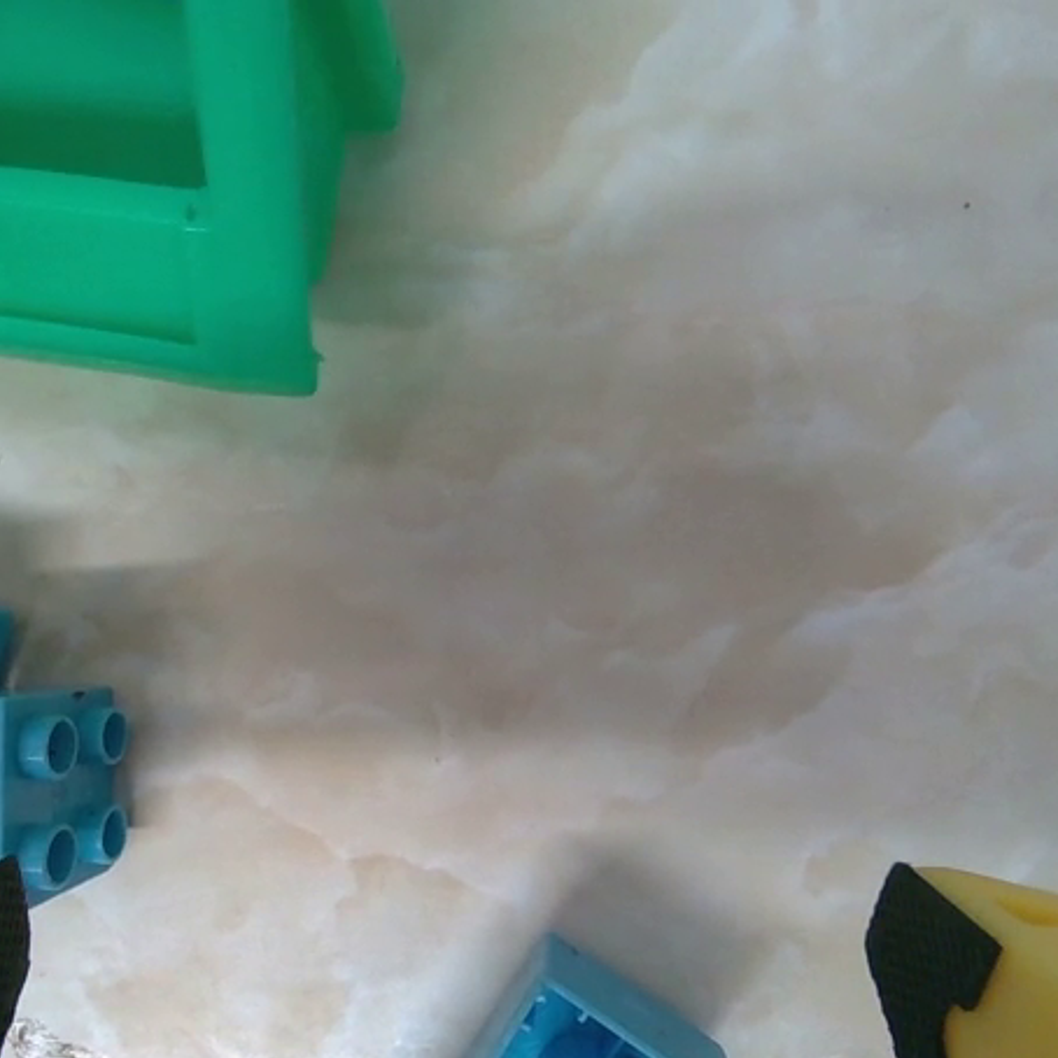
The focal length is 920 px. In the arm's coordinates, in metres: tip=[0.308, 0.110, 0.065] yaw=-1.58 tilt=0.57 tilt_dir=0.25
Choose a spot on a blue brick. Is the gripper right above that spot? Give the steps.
Blue brick: at (590, 1049)
Going straight down, the gripper lands at: (500, 820)
Offset right in the image ≈ 0.014 m
Offset up in the image ≈ -0.031 m
Image right, in the arm's axes = (cos(yaw), sin(yaw)) = (cos(-1.58), sin(-1.58)) = (-0.009, -1.000)
Image up, in the arm's axes = (-sin(yaw), cos(yaw)) = (1.000, -0.009)
Move = offset right · image right + offset up · image up = 0.014 · (-0.009, -1.000) + (-0.031) · (1.000, -0.009) = (-0.031, -0.014) m
Goal = tip + move = (0.308, 0.110) + (-0.031, -0.014) = (0.277, 0.096) m
Length of the move = √((-0.031)² + (-0.014)²) = 0.034 m
Lined up (within 0.02 m)? 0.034 ≥ 0.02, so no
